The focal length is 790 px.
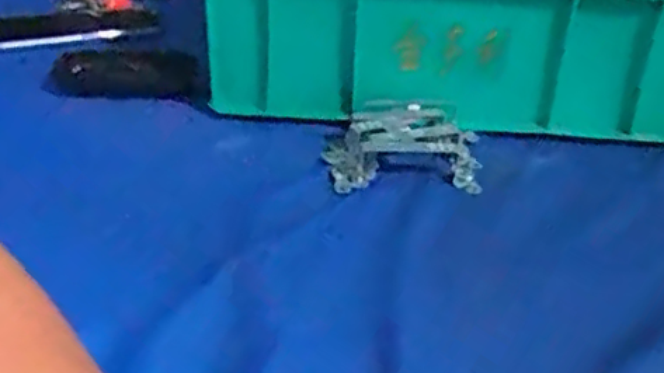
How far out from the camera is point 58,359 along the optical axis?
31.1 cm

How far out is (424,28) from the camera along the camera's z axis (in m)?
0.606

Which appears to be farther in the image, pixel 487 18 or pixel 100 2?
pixel 100 2

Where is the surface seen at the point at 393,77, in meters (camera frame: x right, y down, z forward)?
(0.049, -0.086, 0.628)

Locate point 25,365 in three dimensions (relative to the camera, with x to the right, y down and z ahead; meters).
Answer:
(-0.117, 0.069, 0.307)

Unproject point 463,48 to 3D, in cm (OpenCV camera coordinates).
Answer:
(10.1, -10.6, 60.4)

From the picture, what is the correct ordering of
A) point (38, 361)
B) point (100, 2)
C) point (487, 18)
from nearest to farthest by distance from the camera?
point (38, 361), point (487, 18), point (100, 2)

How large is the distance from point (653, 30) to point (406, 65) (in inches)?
7.50

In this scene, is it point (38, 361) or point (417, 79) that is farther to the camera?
point (417, 79)

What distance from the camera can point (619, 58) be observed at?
2.016 feet

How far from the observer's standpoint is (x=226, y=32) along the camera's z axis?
63.0cm

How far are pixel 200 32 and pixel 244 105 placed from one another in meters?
0.395

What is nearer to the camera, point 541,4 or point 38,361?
point 38,361

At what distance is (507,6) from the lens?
0.608 metres

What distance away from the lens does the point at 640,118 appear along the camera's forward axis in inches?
25.00

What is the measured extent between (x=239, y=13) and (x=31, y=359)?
0.367 meters

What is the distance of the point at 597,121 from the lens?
0.650 metres

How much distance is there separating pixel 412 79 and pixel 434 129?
5.4 centimetres

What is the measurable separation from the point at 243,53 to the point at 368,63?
0.098 metres

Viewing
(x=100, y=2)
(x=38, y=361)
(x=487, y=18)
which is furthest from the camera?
(x=100, y=2)

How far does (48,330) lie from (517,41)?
43.4cm

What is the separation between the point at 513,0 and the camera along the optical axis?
23.84 inches

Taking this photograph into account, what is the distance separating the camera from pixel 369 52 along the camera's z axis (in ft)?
2.045
